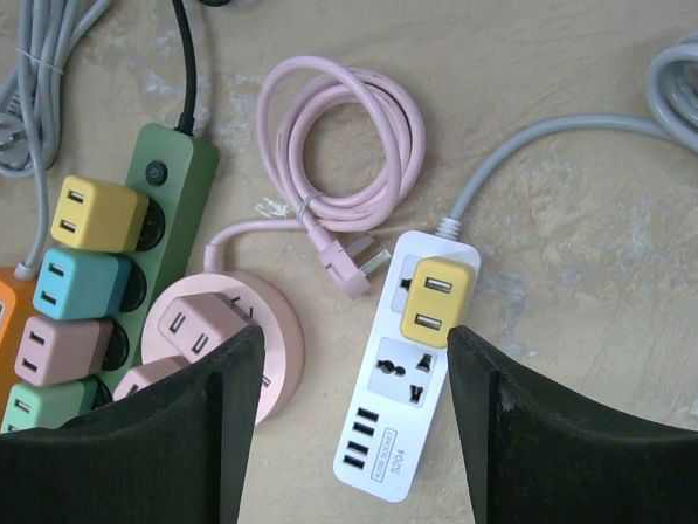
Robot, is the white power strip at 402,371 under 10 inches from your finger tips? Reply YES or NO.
YES

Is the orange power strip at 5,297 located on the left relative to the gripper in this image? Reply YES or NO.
YES

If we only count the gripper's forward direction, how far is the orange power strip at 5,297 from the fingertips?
4.9 inches

